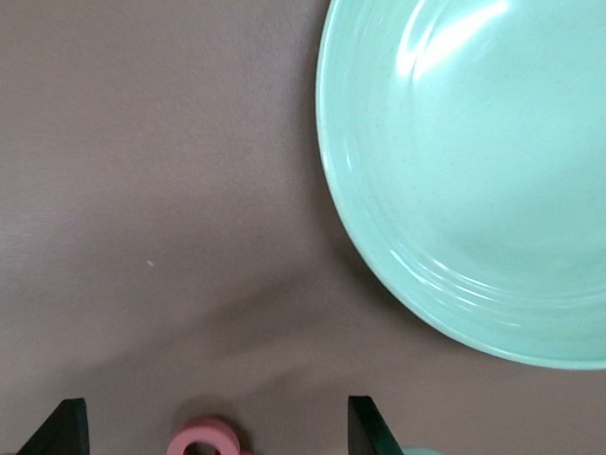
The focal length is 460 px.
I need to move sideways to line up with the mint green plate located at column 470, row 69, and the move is 0.096 metres right.
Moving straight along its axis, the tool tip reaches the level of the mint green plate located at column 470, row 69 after 0.020 metres.
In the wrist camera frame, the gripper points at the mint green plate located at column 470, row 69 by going up.
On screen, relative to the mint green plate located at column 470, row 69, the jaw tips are lower.
